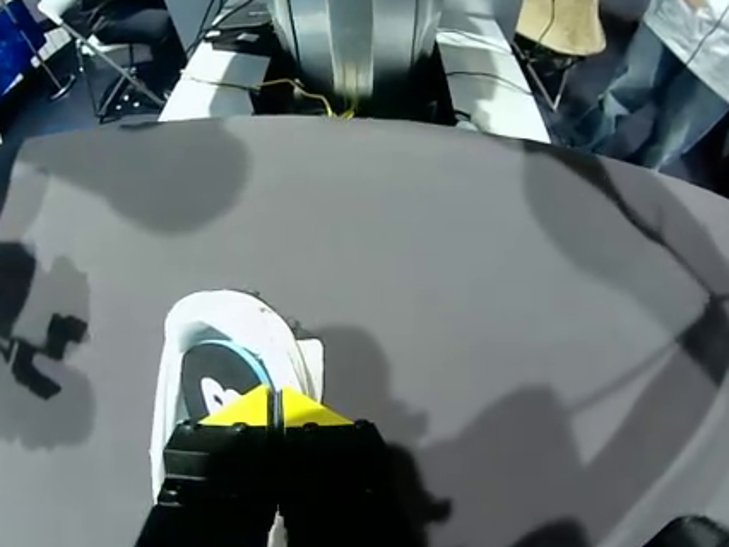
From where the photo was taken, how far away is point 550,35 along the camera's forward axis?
1167mm

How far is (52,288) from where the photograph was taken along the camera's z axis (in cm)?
26.0

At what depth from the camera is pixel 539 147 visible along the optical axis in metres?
0.348

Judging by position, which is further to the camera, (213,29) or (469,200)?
(213,29)

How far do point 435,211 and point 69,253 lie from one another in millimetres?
361

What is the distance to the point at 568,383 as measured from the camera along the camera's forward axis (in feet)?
0.846

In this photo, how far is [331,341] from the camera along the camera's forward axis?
264 millimetres

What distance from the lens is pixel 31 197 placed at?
298 mm

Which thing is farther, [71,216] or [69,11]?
[69,11]

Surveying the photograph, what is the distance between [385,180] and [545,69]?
6.073 ft

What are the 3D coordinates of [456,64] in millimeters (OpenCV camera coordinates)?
(234, -472, 720)

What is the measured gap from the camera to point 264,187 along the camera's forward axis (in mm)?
313

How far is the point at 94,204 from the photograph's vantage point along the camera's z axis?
0.299m

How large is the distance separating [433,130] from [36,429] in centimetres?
49.1

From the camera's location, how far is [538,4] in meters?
1.183

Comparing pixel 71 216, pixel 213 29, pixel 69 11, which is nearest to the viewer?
pixel 71 216

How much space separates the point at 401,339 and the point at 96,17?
1.541 m

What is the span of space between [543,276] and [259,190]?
26.5cm

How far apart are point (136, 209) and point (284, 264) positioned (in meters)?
0.166

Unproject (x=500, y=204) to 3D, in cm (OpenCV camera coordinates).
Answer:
(12.8, -6.2, 31.7)

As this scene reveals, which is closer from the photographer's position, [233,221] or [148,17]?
[233,221]

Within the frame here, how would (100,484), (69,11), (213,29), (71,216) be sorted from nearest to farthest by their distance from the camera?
(100,484), (71,216), (213,29), (69,11)

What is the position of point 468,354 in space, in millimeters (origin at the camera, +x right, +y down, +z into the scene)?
(80, 61, 265)
